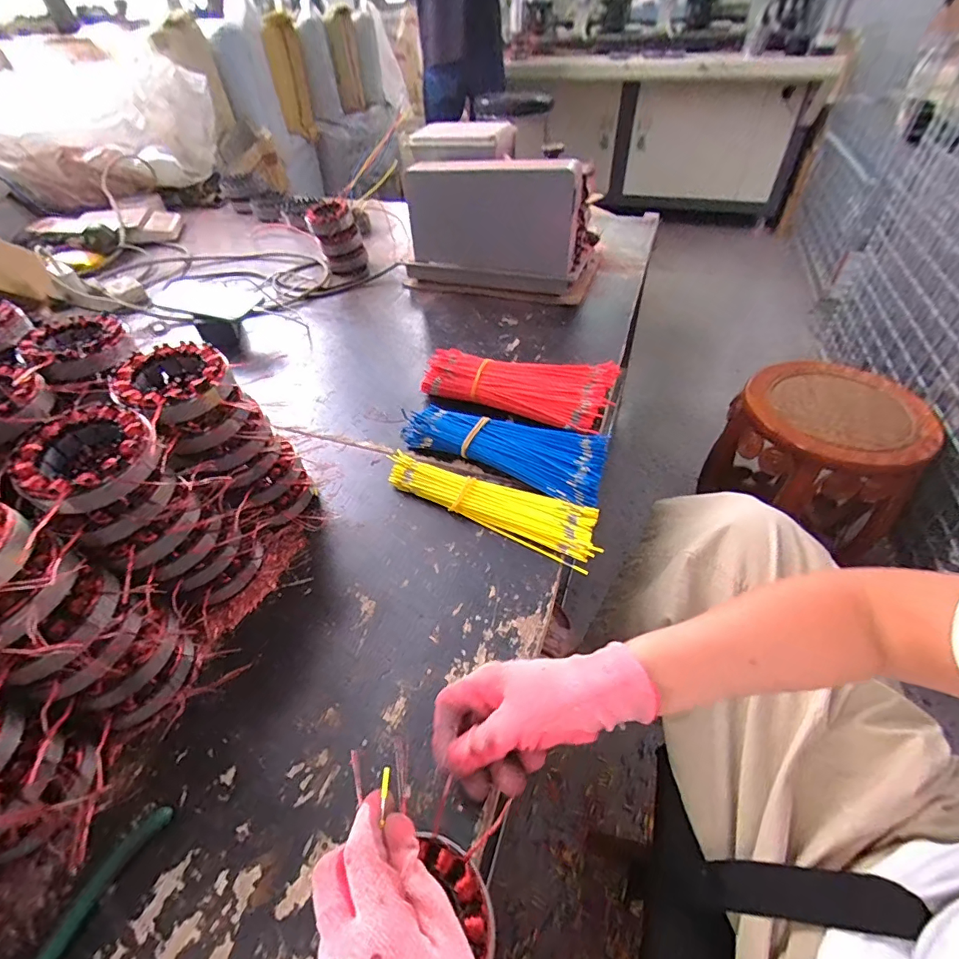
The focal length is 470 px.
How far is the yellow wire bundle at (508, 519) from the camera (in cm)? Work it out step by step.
Endpoints: (392, 457), (602, 552)
Physical size ≈ 25.5 cm
Size in pixels = √((602 − 392)² + (552 − 457)²) = 230 px
Depth = focal length × physical size ÷ size in pixels = 470 × 25.5 ÷ 230 = 52.1 cm
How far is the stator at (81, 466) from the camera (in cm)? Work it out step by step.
Endpoints: (9, 459), (159, 458)
Physical size ≈ 11.1 cm
Size in pixels = √((159 − 9)² + (459 − 458)²) = 150 px
Depth = focal length × physical size ÷ size in pixels = 470 × 11.1 ÷ 150 = 34.8 cm
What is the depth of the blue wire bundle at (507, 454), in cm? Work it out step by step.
Endpoints: (402, 434), (604, 471)
Physical size ≈ 25.0 cm
Size in pixels = √((604 − 402)² + (471 − 434)²) = 205 px
Depth = focal length × physical size ÷ size in pixels = 470 × 25.0 ÷ 205 = 57.3 cm
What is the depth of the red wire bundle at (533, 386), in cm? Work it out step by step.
Endpoints: (420, 383), (610, 398)
Physical size ≈ 25.7 cm
Size in pixels = √((610 − 420)² + (398 − 383)²) = 191 px
Depth = focal length × physical size ÷ size in pixels = 470 × 25.7 ÷ 191 = 63.2 cm
